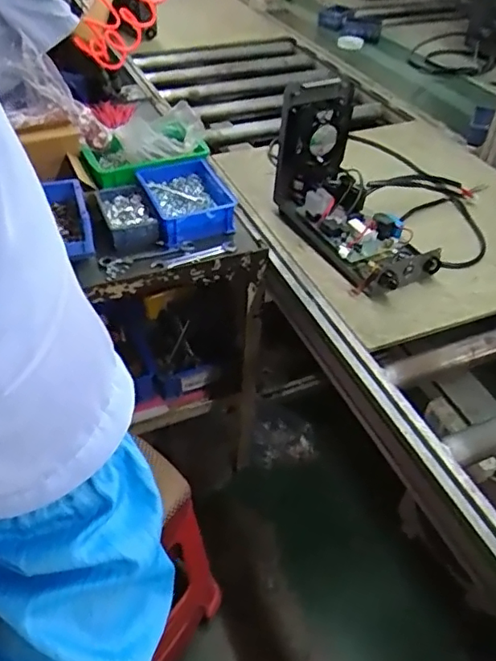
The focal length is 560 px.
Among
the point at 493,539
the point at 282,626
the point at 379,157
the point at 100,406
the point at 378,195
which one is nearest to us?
the point at 100,406

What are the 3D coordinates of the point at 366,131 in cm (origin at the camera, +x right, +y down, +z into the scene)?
(30.7, -51.5, 145.0)

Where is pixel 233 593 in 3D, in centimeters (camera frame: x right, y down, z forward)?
(-3.5, 63.4, 132.8)

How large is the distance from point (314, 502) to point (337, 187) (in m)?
0.901

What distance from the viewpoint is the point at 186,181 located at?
3.848ft

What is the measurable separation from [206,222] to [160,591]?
0.854 m

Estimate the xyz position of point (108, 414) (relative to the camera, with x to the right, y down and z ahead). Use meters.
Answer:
(-0.071, 0.043, 0.281)

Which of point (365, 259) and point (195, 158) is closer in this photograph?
point (365, 259)

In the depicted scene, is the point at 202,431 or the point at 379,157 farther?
the point at 202,431

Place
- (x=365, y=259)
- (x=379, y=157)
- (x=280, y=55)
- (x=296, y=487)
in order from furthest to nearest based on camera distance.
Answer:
(x=280, y=55)
(x=296, y=487)
(x=379, y=157)
(x=365, y=259)

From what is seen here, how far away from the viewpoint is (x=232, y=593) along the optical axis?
1.328m

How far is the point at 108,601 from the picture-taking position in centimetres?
31.0

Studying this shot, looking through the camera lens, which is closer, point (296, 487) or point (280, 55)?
point (296, 487)

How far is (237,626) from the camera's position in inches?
50.98

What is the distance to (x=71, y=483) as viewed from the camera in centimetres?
27.5

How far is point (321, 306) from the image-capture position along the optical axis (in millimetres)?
947

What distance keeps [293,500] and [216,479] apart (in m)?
0.234

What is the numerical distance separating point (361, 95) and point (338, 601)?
59.57 inches

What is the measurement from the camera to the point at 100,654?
0.293m

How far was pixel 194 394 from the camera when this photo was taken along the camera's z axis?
52.45 inches

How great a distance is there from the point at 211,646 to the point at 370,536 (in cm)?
52.7

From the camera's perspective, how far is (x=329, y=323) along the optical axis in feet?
3.032

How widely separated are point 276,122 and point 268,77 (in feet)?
1.285
